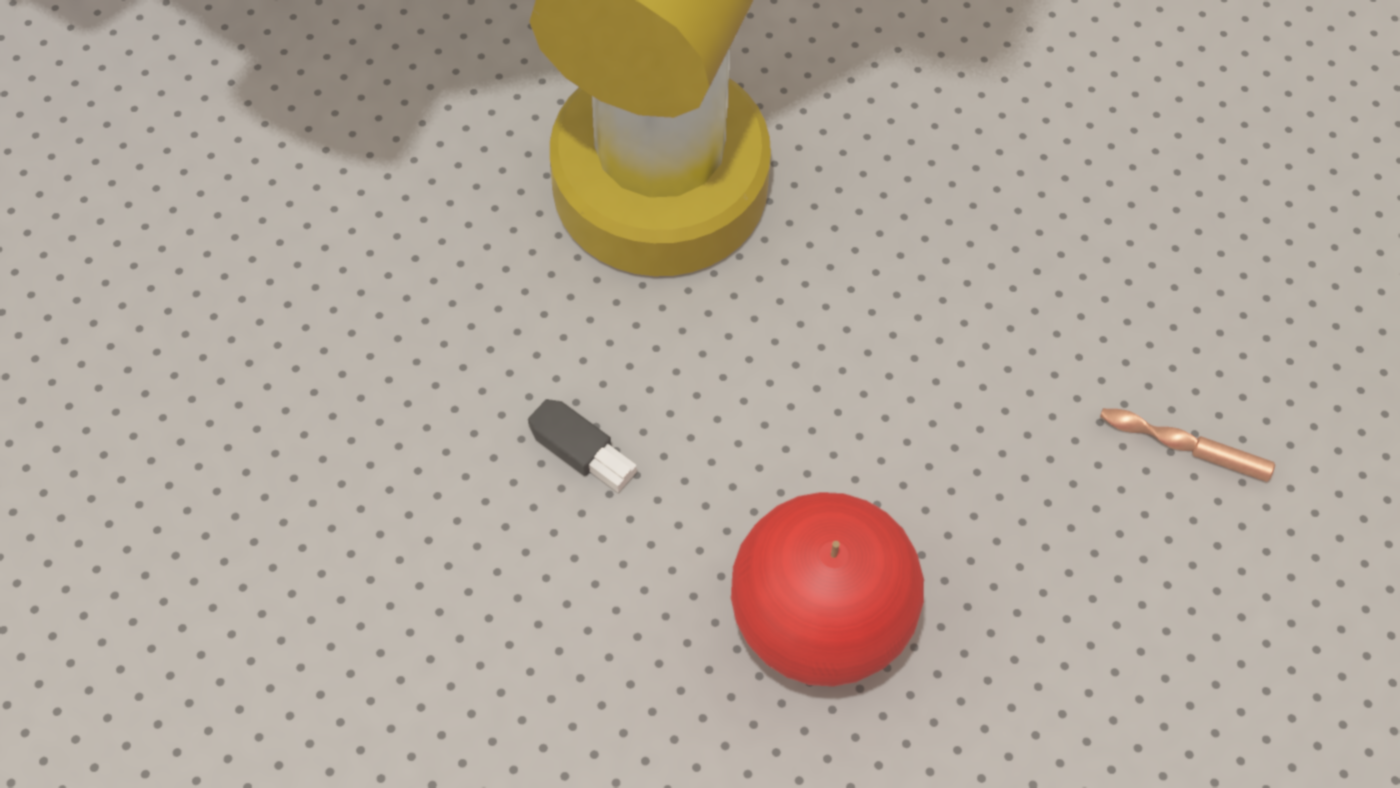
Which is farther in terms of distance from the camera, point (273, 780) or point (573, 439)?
point (573, 439)

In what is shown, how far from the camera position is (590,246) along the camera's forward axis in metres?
0.861

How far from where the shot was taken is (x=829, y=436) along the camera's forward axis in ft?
2.741

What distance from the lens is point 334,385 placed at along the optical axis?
0.842 metres

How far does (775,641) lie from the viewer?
74.5 cm

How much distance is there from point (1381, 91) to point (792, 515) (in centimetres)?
36.4

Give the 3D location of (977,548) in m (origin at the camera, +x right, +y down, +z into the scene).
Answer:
(0.110, 0.061, 0.815)

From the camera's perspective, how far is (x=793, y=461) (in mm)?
830

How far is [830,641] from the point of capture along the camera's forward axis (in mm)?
738

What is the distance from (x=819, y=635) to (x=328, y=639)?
0.638 ft

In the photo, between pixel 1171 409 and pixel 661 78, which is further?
pixel 1171 409

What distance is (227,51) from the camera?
0.916 m

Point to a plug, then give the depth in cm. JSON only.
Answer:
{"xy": [579, 443], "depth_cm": 81.9}

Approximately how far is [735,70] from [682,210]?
0.342 feet

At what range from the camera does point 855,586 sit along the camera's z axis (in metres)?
0.737

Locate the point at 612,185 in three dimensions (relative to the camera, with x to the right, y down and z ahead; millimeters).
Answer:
(-36, -86, 847)

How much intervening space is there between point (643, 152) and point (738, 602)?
186mm

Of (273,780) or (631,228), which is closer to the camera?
(273,780)
